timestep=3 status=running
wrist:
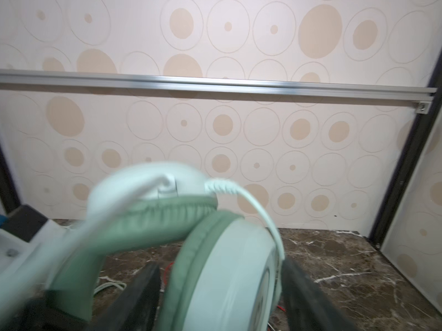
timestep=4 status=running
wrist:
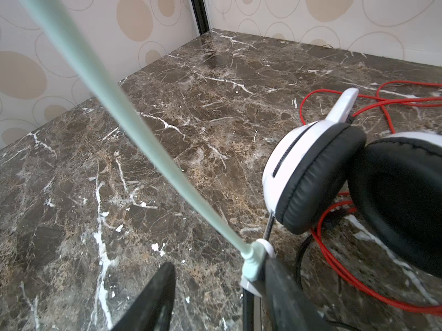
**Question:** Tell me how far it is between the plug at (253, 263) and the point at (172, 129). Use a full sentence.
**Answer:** Measured point to point, the plug at (253, 263) and the point at (172, 129) are 10.9 inches apart.

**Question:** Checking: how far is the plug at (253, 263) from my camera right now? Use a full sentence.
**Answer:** The camera sees the plug at (253, 263) at a depth of 5.2 inches.

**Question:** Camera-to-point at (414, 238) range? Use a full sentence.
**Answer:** The point at (414, 238) is at a depth of 5.7 inches.

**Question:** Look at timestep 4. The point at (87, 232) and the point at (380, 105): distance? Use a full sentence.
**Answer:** The real-world distance between the point at (87, 232) and the point at (380, 105) is approximately 17.6 inches.

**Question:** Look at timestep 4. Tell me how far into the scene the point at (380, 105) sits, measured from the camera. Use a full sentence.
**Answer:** Along the camera's viewing axis, the point at (380, 105) is 10.7 inches out.

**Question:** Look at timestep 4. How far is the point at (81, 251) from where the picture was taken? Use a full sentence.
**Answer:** The distance between the lens and the point at (81, 251) is 9.4 inches.

